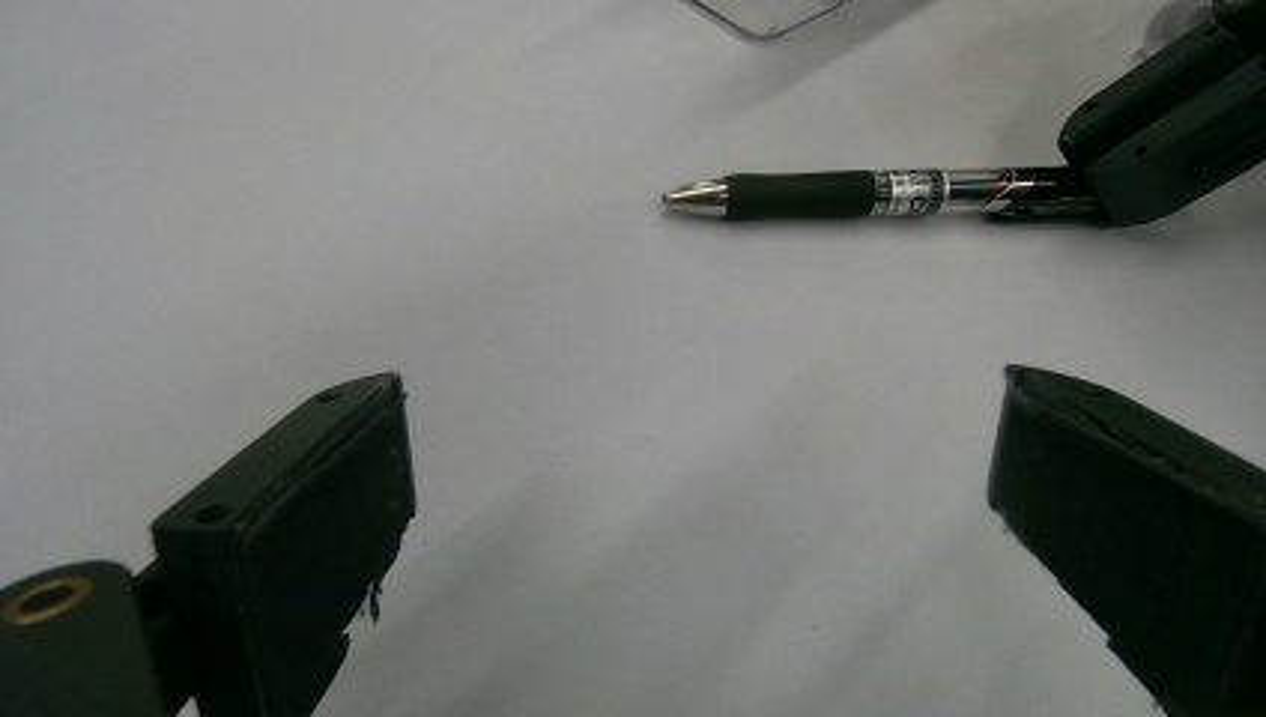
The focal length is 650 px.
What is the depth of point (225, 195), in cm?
16.8
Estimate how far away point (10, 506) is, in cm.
12.1
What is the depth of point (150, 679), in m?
0.048
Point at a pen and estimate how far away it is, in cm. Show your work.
Location: (1043, 192)
Endpoints: (670, 194), (1091, 194)
Apparent span = 1091 - 670 = 421 px
Real span ≈ 11.4 cm
Depth = focal length × real span / apparent span = 650 × 11.4 / 421 = 17.6 cm
